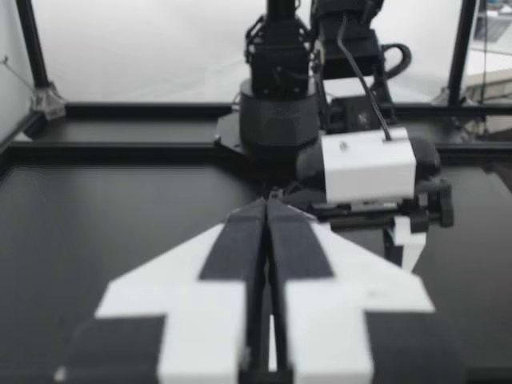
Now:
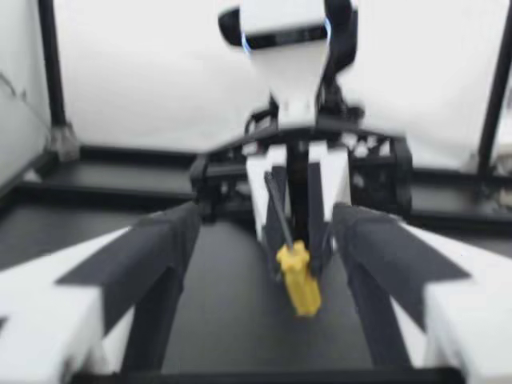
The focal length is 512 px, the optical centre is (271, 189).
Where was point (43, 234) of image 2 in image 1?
[43, 192]
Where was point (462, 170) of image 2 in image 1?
[434, 103]
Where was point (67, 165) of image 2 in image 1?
[55, 123]
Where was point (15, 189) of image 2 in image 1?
[8, 150]
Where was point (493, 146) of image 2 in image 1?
[462, 80]
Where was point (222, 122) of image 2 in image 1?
[201, 72]
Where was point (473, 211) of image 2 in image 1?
[444, 142]
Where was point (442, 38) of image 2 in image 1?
out of view
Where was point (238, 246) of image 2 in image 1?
[227, 189]
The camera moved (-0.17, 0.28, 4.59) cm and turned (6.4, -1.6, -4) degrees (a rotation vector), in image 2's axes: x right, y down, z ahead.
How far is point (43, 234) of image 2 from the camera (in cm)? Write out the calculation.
Same point in image 1: (43, 192)
Lens distortion: small
With the camera's turn undone = (43, 192) rotated by (-6.4, 1.6, 4) degrees = (57, 234)
Parallax in x = 57 − 43 = 14 px
Pixels from centre = 57 − 271 = -214 px
Depth = (focal length × move right − pixels from centre × move ahead) ÷ parallax = (512 × (-0.17) − (-214) × 4.59) ÷ 14 = (-87.04 − (-982.26)) ÷ 14 = 895.22 ÷ 14 = 63.9 cm
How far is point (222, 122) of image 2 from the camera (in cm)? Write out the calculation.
Same point in image 1: (201, 72)
Lens distortion: small
With the camera's turn undone = (201, 72) rotated by (-6.4, 1.6, 4) degrees = (223, 127)
Parallax in y = 127 − 122 = 5 px, too small to triangulate
Estimated depth ≈ 94.7 cm
